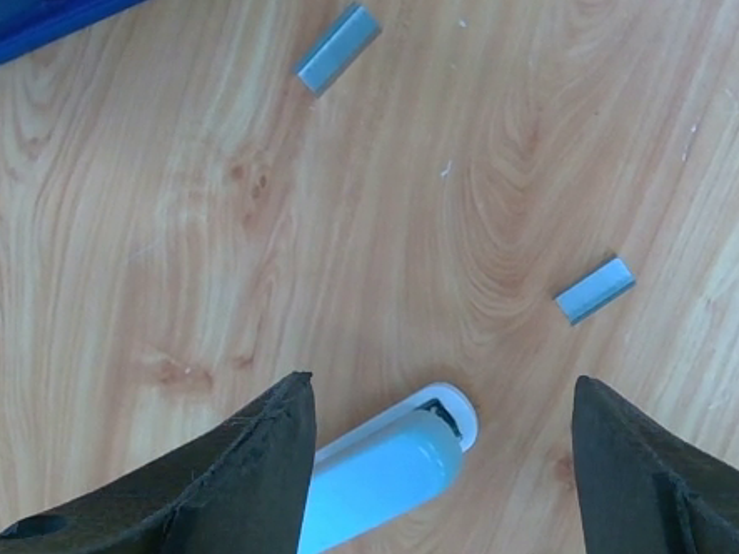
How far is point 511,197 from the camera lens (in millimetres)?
268

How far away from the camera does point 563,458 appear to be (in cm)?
27.7

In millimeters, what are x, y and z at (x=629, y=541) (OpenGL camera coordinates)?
(38, -38, -99)

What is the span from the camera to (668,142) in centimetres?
25.0

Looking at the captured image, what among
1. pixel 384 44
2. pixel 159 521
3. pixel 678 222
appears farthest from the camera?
pixel 384 44

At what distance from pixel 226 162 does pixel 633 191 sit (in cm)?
15.9

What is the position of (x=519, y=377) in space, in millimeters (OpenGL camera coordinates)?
(59, -40, -278)

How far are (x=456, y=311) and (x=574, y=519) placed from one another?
0.097 meters

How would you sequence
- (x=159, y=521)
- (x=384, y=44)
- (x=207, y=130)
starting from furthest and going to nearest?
(x=207, y=130)
(x=384, y=44)
(x=159, y=521)

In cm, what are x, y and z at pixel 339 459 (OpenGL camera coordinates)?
(-1.0, -6.5, -25.5)

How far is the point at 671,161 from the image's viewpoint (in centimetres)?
25.0

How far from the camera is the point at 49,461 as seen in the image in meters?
0.346

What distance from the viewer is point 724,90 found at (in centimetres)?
24.2

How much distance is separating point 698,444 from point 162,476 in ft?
0.755

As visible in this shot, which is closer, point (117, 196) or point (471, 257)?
point (471, 257)

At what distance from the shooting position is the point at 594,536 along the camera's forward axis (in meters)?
0.120

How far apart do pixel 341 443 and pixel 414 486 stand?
5.9cm

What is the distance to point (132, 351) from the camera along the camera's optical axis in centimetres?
32.4

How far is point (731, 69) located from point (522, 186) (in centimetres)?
8.2

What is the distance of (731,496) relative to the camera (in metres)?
0.081

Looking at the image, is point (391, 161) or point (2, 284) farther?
point (2, 284)

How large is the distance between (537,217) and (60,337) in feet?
0.706

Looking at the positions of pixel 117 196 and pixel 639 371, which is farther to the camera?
pixel 117 196
